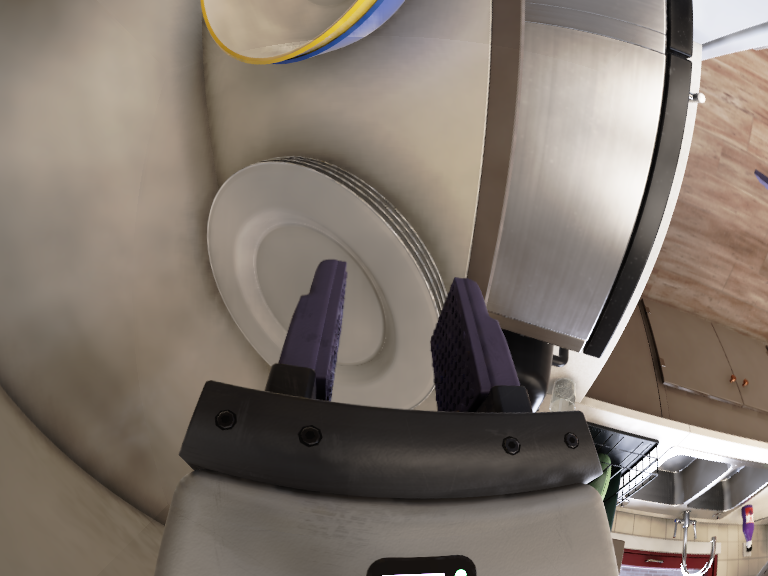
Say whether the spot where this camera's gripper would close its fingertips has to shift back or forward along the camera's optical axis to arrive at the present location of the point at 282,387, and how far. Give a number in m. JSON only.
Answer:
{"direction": "back", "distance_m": 0.061}

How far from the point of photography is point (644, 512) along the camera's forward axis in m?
0.84

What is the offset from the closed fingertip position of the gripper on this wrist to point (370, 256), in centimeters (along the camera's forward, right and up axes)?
(8.4, -1.3, 2.8)

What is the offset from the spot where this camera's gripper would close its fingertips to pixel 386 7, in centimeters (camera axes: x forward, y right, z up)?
(-1.6, -0.2, 14.5)

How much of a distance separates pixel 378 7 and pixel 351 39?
0.03 metres

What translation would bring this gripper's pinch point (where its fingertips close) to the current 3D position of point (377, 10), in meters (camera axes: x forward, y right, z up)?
(-0.020, -0.007, 0.138)

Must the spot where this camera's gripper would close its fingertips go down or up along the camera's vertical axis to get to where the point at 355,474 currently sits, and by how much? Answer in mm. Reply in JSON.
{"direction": "down", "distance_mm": 28}

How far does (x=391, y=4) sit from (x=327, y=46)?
0.131ft

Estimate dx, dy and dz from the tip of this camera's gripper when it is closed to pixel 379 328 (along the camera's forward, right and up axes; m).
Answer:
(0.138, -0.008, -0.027)

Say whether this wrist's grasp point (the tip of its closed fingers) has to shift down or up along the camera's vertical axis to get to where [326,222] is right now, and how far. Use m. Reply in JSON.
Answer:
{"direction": "up", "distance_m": 0.053}

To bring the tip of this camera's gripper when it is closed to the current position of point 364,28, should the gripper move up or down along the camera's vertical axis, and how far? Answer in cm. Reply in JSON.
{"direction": "up", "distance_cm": 13.9}

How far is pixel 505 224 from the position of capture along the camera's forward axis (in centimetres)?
34.4

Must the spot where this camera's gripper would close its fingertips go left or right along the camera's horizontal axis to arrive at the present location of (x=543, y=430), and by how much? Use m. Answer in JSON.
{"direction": "right", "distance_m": 0.034}

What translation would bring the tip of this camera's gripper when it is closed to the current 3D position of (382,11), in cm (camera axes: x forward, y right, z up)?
(-1.4, -0.4, 14.4)

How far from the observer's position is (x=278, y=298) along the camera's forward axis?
1.054 feet

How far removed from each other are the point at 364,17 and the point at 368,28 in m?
0.02

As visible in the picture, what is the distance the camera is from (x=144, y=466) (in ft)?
0.94

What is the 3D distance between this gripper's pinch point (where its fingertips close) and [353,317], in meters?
0.15

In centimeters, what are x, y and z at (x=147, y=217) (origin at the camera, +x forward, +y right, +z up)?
(25.1, -23.4, 7.0)

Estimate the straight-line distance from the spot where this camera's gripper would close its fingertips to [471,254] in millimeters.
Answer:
112
